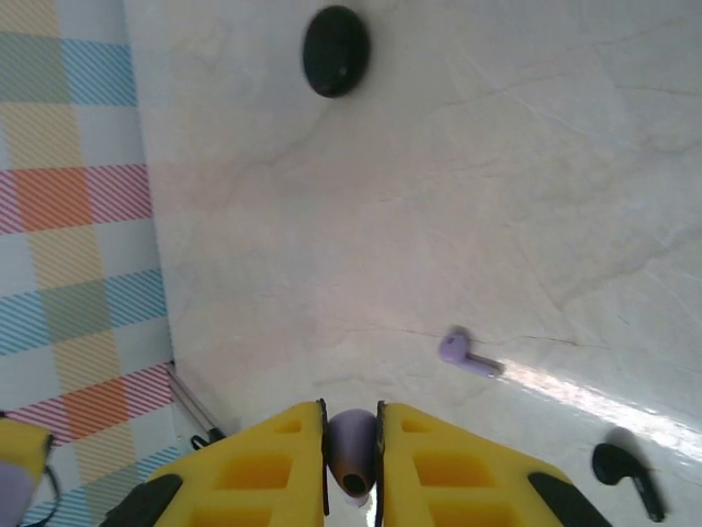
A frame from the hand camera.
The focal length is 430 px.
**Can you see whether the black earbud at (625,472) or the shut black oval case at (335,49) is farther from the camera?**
the shut black oval case

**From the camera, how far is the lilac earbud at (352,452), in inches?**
around 3.2 in

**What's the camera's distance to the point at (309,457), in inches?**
around 2.7 in

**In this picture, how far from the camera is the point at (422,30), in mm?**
around 214 mm

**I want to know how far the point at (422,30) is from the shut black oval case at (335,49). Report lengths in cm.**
around 5.2 cm

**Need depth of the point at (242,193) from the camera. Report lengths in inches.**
around 15.9 in

